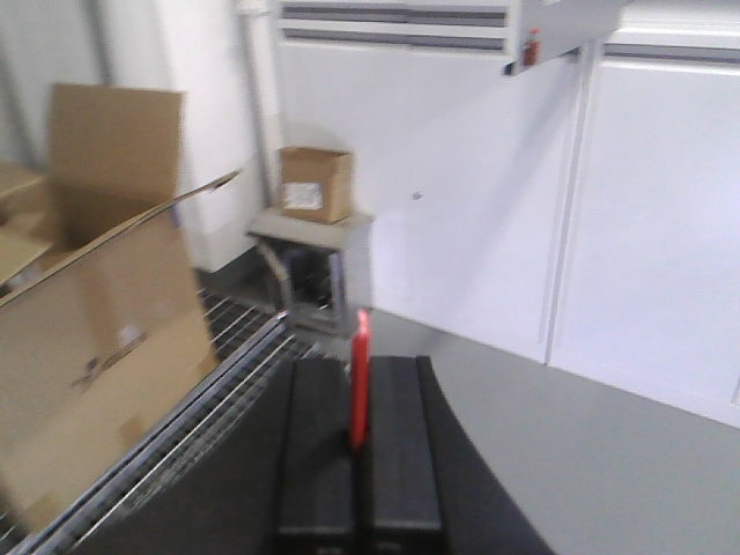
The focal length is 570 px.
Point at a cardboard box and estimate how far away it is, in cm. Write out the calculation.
Pixel: (317, 176)
Opposite edges: (316, 149), (316, 221)
Size in pixels = 221 - 149 = 72 px
True size ≈ 20.6 cm
Depth = focal length * true size / size in pixels = 570 * 20.6 / 72 = 163.1 cm
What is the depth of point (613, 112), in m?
1.218
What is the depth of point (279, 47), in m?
1.631
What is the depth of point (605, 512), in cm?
122.2
